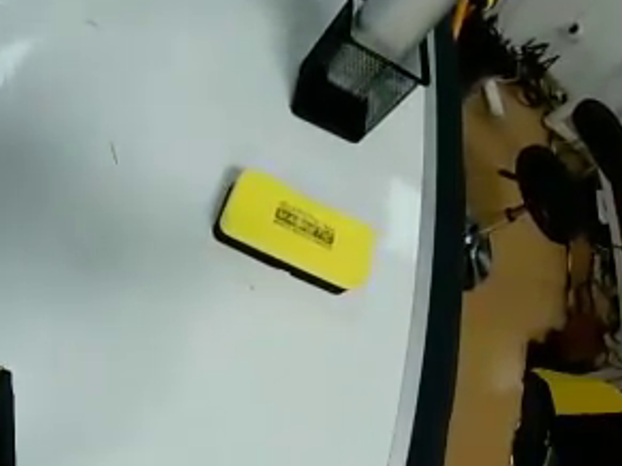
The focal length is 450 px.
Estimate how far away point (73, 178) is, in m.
0.28
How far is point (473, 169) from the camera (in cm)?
176.3
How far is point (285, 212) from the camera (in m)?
0.31
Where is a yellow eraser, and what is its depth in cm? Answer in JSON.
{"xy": [278, 225], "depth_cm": 30.4}
